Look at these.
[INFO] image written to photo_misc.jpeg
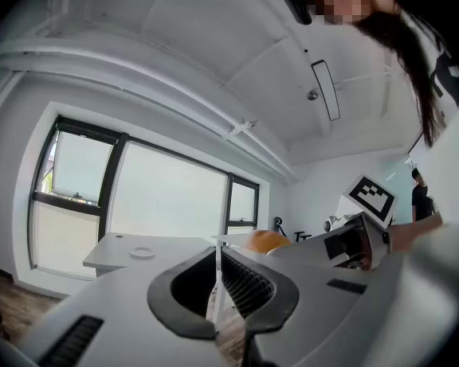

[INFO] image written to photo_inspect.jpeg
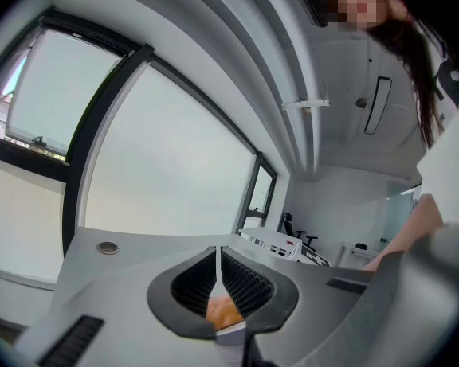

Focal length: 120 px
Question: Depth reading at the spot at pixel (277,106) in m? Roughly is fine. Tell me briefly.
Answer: About 1.1m.

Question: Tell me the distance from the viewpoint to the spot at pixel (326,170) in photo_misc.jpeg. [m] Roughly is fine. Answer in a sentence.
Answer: The spot at pixel (326,170) in photo_misc.jpeg sits about 2.5m away.

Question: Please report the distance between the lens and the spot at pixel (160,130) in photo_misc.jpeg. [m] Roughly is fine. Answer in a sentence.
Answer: It's roughly 1.1m from the lens.

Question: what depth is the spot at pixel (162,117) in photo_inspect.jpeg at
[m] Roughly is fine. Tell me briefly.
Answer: 0.7m or so.

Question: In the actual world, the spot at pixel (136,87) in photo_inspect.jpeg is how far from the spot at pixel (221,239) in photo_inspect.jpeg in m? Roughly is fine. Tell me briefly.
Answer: About 1.1m apart.

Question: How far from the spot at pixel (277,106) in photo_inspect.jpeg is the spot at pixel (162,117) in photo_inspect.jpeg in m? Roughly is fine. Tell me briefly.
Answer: About 1.1m apart.

